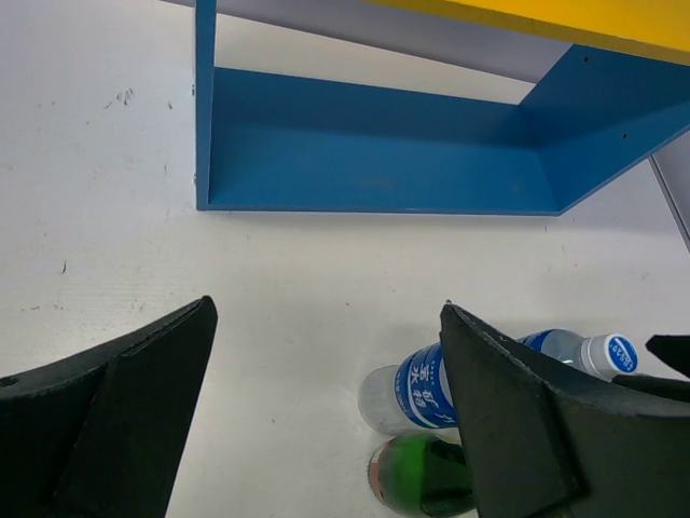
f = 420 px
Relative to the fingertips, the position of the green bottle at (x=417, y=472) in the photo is lower.
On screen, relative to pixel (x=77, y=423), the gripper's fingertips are higher.
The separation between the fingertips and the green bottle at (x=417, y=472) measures 23.4 cm.
